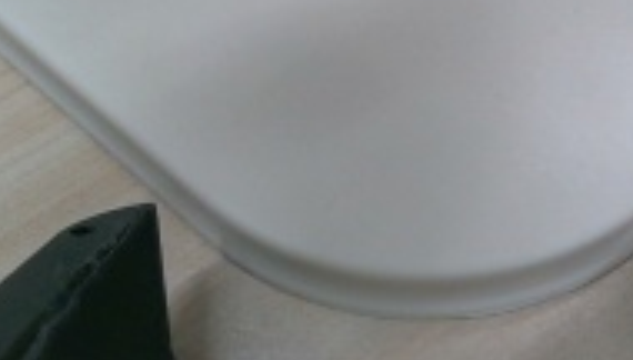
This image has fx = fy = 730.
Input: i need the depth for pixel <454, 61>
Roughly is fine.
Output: 123 millimeters
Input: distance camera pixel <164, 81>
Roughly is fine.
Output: 124 millimeters
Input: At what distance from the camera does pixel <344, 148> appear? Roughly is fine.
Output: 116 millimeters
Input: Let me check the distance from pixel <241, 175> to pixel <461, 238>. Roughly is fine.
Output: 35 millimeters
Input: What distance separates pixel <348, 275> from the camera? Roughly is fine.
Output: 107 millimeters
